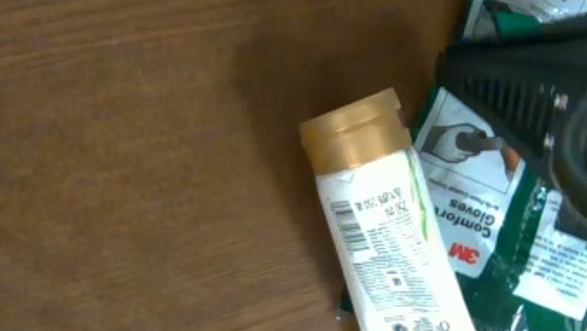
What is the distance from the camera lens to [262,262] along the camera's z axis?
0.29 m

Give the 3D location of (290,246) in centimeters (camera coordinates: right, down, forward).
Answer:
(-0.2, 4.2, 28.8)

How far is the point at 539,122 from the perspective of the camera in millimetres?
237

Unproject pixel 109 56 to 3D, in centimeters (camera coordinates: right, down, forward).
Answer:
(-8.7, -5.1, 27.7)

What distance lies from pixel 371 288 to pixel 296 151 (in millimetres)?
81

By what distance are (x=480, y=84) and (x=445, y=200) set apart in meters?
0.07

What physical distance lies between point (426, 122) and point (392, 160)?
55 mm

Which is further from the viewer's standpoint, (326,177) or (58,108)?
(58,108)

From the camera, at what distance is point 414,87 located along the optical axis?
29.7cm

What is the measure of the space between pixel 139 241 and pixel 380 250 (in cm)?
11.9

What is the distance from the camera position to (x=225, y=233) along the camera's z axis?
0.28m

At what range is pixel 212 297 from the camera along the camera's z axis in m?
0.28

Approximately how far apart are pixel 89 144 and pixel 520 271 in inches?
9.07

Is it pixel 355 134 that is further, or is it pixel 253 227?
pixel 253 227

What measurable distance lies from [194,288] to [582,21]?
21.1cm

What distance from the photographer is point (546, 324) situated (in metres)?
0.30

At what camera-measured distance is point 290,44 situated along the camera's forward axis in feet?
0.95

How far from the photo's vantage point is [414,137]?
29.4 cm

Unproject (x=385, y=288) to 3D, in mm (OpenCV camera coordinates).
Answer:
(41, 55, 246)

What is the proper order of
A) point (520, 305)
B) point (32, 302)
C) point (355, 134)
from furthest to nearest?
point (520, 305), point (32, 302), point (355, 134)

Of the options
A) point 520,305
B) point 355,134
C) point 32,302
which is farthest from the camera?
point 520,305

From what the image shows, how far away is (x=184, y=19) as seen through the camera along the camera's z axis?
28.2cm
